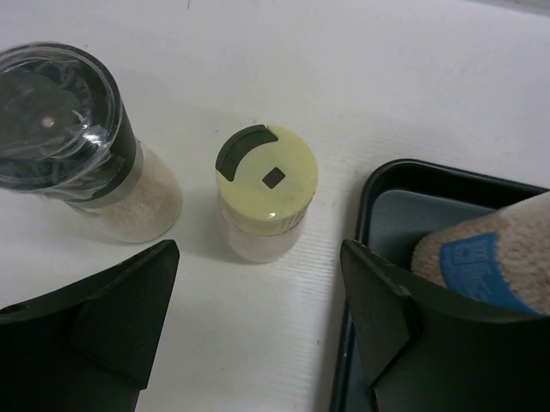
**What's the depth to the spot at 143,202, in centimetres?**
19.5 centimeters

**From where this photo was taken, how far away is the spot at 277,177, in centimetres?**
15.1 centimeters

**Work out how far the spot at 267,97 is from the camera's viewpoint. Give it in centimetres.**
28.1 centimeters

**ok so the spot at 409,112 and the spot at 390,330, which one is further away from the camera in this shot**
the spot at 409,112

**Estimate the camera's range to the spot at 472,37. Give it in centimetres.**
31.0 centimeters

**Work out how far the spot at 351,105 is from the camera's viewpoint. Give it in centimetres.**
28.4 centimeters

